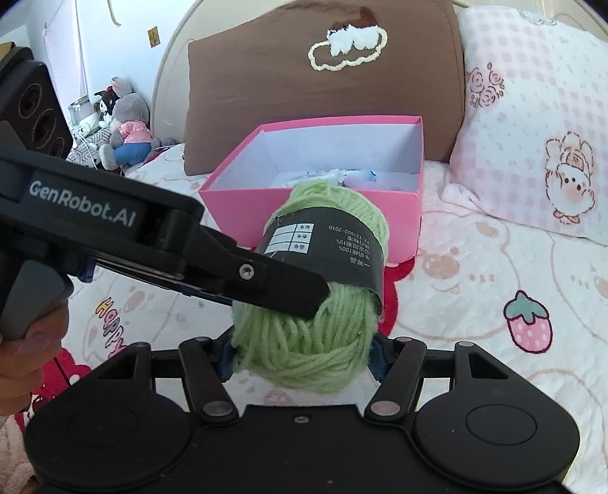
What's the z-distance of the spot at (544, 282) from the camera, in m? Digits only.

0.251

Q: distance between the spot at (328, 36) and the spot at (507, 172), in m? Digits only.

0.369

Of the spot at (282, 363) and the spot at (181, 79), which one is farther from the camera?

spot at (181, 79)

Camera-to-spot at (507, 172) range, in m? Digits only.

0.302

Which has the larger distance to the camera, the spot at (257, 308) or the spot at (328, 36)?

spot at (328, 36)

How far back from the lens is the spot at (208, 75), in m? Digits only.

0.525

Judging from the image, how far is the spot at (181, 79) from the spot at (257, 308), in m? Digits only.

0.979

